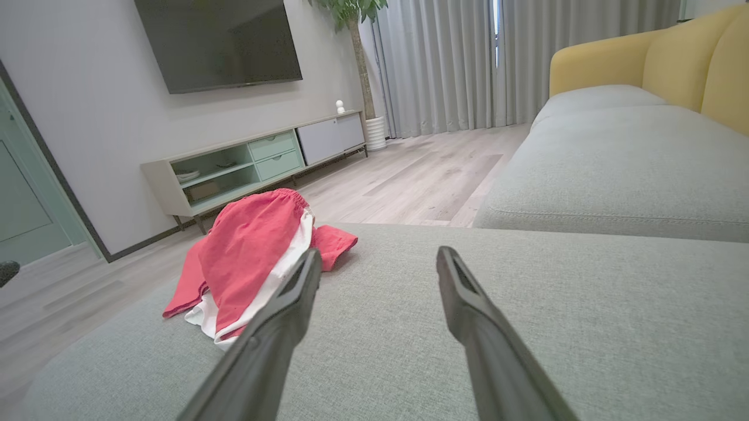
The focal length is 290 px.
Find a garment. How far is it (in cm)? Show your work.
Pixel: (252, 256)
Edges: (203, 332), (307, 203)
Size in the image = √((307 - 203)² + (332 - 203)²) = 166 px
Real size ≈ 20.5 cm
Distance = focal length × real size / size in the image = 290 × 20.5 / 166 = 35.8 cm
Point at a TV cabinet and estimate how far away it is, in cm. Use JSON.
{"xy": [257, 166], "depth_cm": 208.2}
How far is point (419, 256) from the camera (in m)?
0.368
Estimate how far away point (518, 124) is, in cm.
312.2
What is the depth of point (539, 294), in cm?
26.1
